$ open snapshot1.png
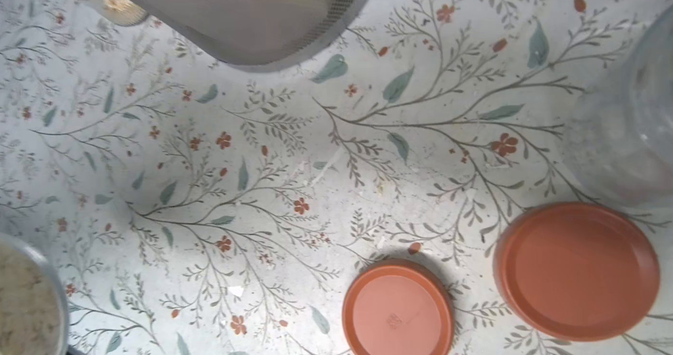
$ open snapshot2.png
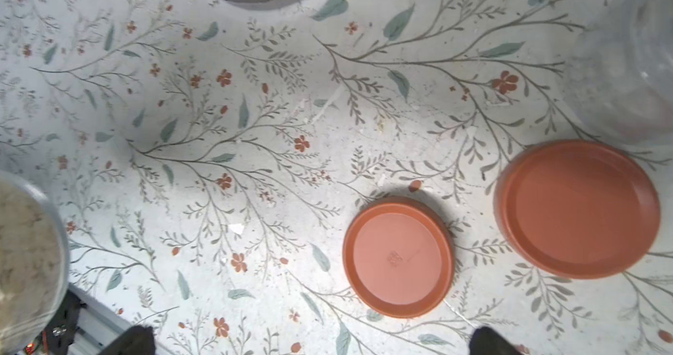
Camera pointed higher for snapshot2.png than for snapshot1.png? no
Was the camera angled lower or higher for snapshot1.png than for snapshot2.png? higher
